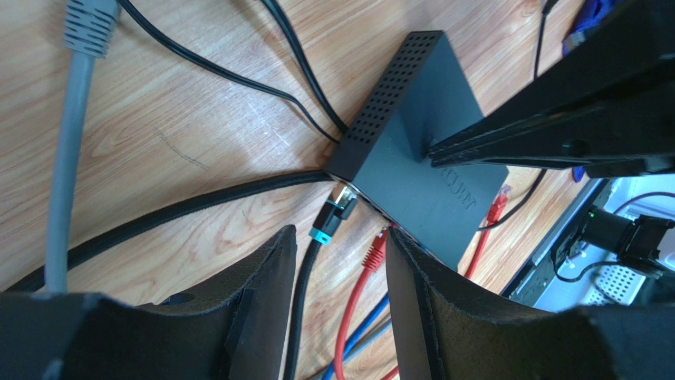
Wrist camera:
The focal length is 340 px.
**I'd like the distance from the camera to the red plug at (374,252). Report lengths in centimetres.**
22.3 cm

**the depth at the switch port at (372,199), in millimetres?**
188 mm

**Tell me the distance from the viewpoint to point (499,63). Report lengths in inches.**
10.9 in

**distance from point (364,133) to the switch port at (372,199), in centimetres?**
3.6 cm

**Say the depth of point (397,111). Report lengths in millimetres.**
181 mm

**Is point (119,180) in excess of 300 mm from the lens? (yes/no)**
No

